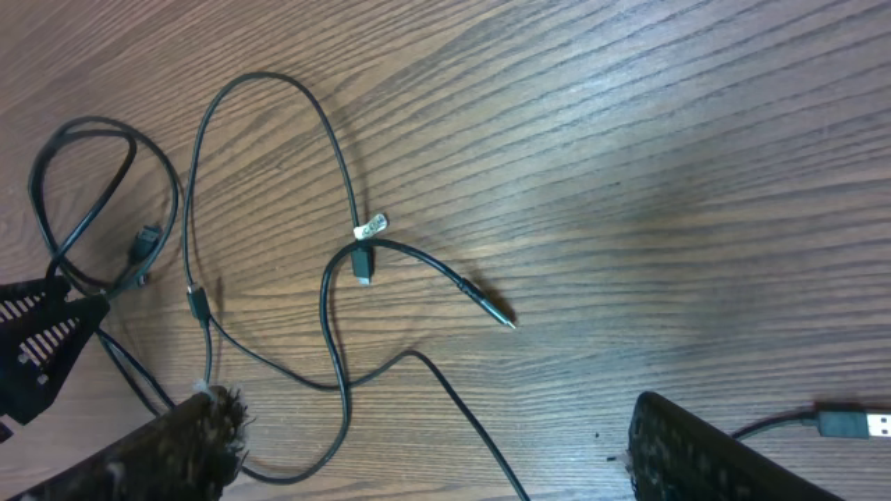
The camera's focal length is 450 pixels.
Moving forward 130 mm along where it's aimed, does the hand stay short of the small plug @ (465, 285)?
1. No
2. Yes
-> 2. Yes
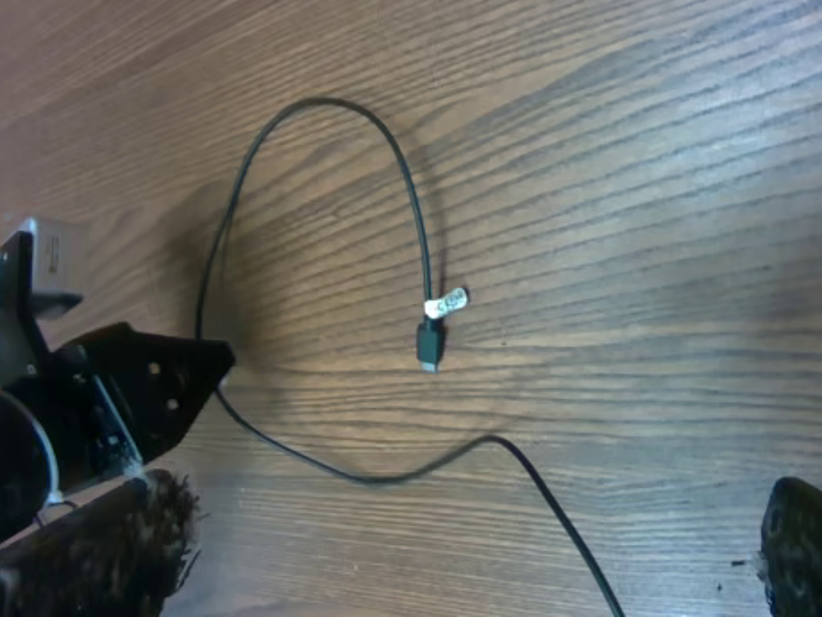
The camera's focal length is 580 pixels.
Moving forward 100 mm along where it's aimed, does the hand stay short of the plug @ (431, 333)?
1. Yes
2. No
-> 1. Yes
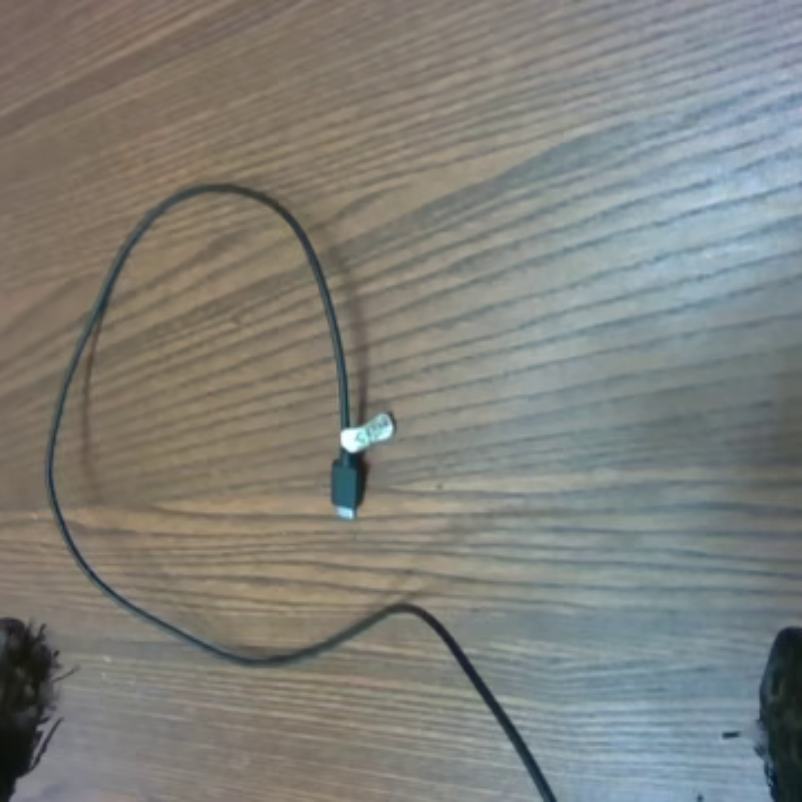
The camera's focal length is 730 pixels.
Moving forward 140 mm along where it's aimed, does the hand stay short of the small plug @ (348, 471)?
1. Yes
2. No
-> 1. Yes
